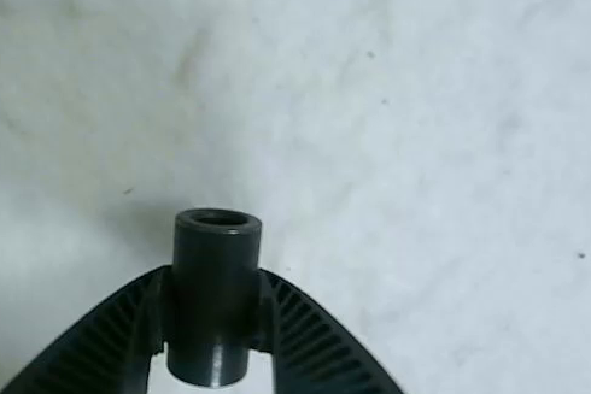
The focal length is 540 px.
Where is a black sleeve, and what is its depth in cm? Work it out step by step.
Position in the image: (216, 280)
Opposite edges: (217, 209), (217, 387)
Apparent size = 387 − 209 = 178 px
Real size ≈ 4.1 cm
Distance from the camera = focal length × real size / apparent size = 540 × 4.1 / 178 = 12.4 cm
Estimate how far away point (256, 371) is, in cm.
15.6
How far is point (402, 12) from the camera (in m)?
0.12
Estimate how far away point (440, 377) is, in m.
0.16
